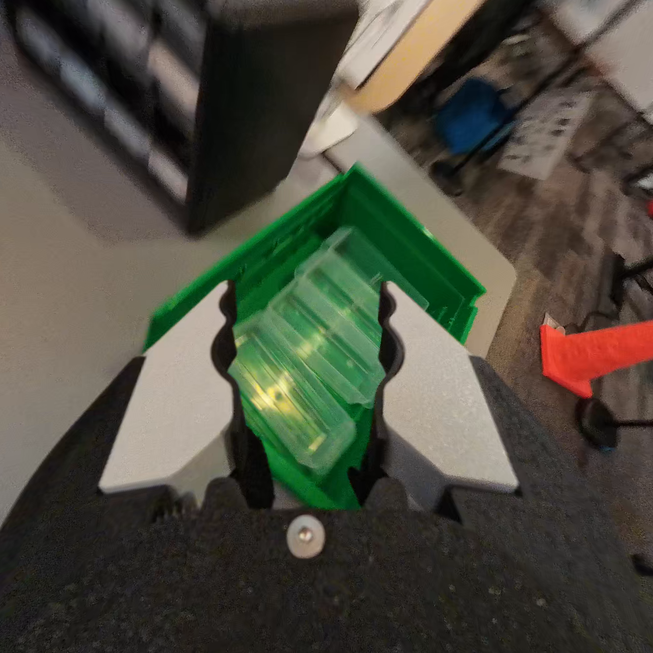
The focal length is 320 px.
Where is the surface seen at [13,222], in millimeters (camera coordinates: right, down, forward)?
(-284, -94, 273)

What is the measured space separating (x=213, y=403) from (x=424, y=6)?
1.457 ft

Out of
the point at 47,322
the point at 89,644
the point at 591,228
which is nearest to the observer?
the point at 89,644

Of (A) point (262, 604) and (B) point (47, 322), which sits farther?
(B) point (47, 322)

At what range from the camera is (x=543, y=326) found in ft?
5.594

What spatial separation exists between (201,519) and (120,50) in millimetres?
344

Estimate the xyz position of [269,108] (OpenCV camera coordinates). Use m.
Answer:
(-0.049, -0.183, 0.261)

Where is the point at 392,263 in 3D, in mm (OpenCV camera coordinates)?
(85, -82, 418)

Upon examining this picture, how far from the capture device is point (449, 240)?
22.18 inches

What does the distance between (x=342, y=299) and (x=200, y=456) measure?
344 millimetres

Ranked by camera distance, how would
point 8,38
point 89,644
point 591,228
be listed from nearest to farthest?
point 89,644, point 8,38, point 591,228

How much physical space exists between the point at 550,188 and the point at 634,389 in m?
1.518

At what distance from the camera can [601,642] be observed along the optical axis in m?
0.045

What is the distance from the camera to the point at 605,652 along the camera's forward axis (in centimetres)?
4.4

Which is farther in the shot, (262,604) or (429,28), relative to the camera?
(429,28)

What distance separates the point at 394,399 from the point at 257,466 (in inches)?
9.50

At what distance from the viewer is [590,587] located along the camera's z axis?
0.051 metres

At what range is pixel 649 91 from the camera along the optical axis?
3883mm

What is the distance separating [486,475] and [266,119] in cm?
30.4

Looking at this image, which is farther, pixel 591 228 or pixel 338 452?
pixel 591 228

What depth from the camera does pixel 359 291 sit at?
0.392m

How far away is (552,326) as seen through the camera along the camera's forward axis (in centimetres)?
178.2

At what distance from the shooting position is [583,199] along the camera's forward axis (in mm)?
2691
